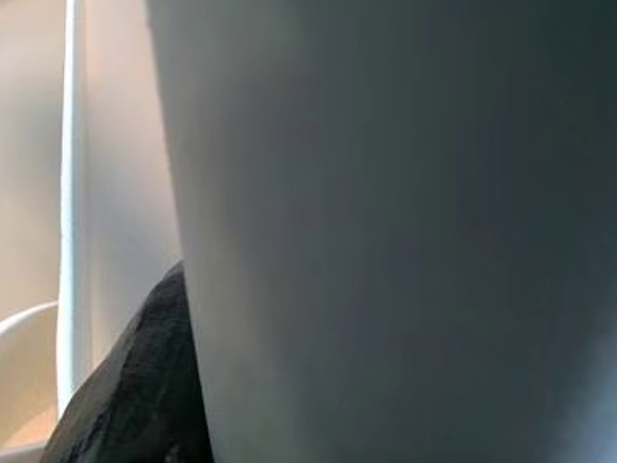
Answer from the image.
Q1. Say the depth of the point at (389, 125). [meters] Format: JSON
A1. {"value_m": 0.050}

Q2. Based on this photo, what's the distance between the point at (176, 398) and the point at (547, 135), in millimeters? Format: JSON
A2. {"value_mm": 40}

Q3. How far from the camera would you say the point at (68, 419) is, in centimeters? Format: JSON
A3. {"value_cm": 6.5}

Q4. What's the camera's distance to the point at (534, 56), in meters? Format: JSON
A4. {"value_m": 0.045}

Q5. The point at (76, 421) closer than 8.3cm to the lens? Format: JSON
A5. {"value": true}

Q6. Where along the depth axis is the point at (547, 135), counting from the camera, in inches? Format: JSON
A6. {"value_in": 1.9}

